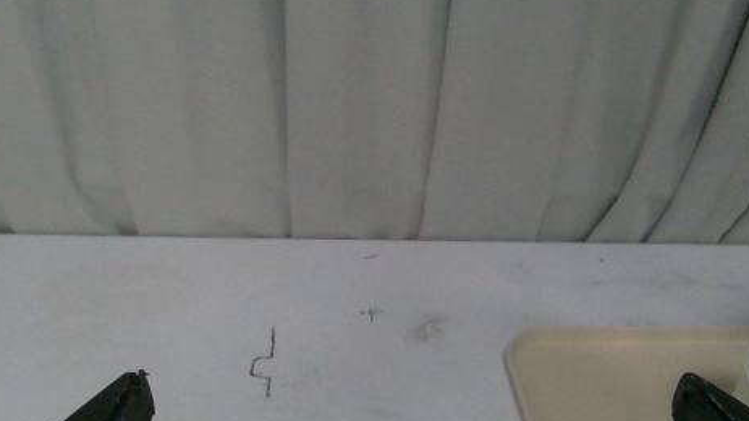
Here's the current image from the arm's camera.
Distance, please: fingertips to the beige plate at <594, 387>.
15.7 inches
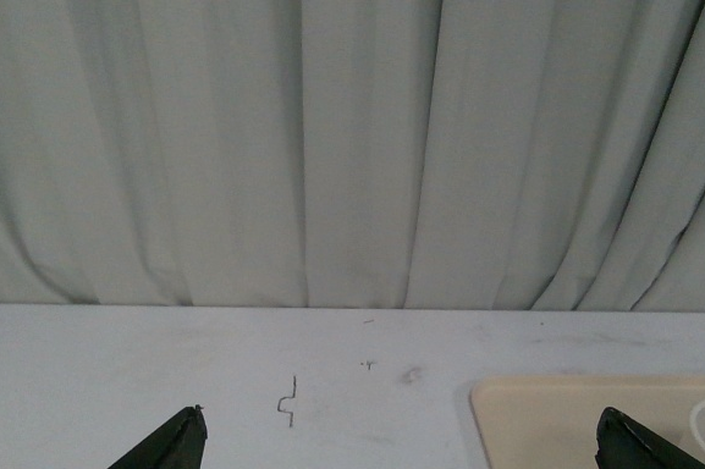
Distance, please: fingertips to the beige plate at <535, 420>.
15.7 inches
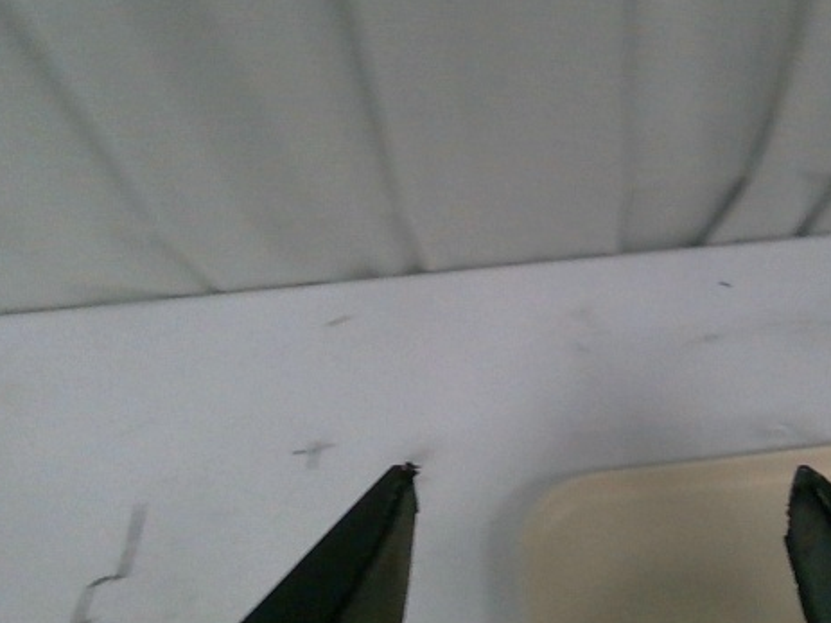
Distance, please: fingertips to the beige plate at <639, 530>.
8.7 inches
